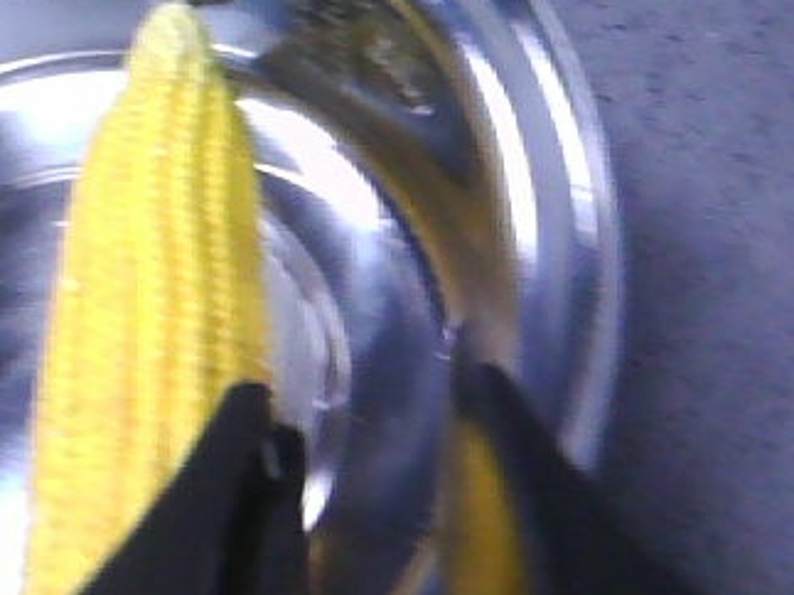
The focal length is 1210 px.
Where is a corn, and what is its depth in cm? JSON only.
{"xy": [158, 311], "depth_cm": 23.4}
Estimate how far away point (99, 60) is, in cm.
31.1
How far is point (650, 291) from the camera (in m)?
0.34
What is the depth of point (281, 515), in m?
0.09
